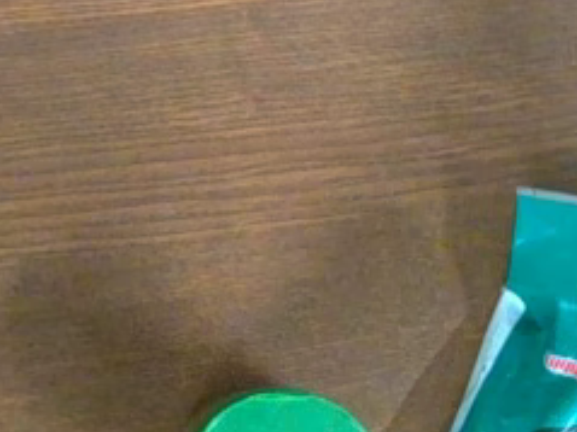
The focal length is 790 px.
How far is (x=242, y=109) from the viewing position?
34.9 centimetres

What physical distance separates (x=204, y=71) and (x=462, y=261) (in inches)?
5.57

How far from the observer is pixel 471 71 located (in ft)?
1.217

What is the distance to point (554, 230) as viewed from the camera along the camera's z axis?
331 millimetres

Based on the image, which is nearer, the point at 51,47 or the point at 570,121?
the point at 51,47

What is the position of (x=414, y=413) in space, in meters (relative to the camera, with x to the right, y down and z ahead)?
(0.053, 0.084, 0.329)

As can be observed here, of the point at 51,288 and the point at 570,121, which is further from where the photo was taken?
the point at 570,121

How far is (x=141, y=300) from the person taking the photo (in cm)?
32.3

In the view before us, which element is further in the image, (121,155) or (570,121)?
(570,121)

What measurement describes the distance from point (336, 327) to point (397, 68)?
122 mm

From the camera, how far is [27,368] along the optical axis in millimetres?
309

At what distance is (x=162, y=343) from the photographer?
320 millimetres

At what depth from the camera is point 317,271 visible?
0.337 m

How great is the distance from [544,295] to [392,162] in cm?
8.6

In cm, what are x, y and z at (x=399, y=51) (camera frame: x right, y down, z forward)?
(5.0, -7.5, 36.8)

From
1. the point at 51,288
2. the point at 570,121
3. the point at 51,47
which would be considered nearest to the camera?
the point at 51,288

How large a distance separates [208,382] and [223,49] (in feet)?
0.483

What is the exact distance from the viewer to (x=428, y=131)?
1.182 feet

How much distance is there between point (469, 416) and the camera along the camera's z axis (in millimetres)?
320

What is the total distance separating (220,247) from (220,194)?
0.076 ft

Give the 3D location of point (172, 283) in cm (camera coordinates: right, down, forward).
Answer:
(-4.9, 2.9, 32.6)

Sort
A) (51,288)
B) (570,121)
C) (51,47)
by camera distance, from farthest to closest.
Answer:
1. (570,121)
2. (51,47)
3. (51,288)

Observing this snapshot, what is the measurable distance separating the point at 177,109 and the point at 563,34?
18.6 cm
